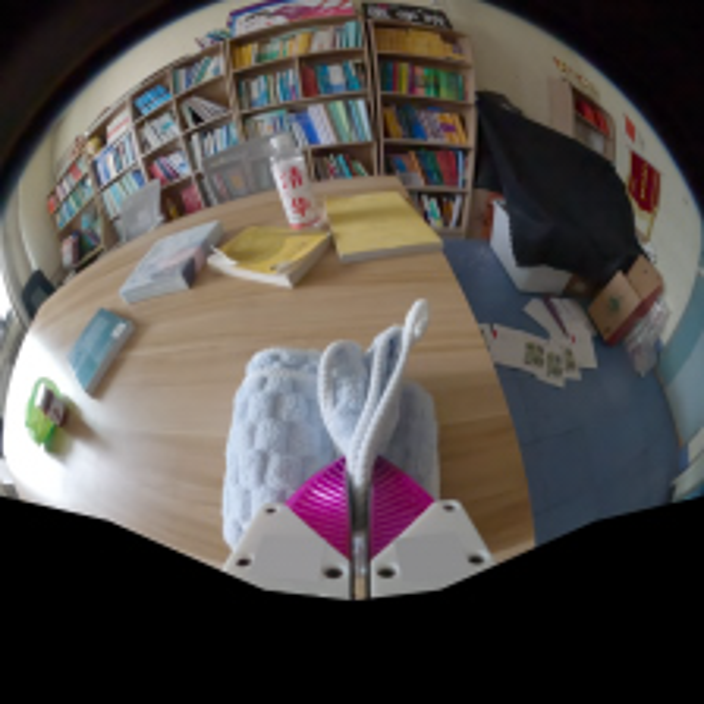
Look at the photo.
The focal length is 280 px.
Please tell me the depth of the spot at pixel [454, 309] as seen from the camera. 14 inches
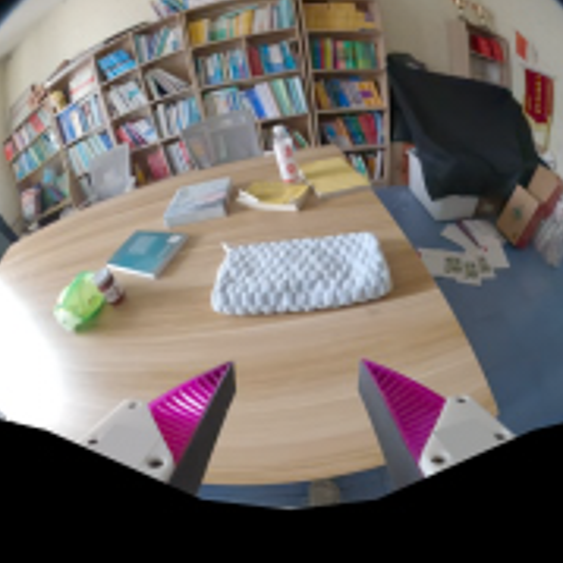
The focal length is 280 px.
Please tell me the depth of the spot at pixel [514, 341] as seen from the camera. 40 inches
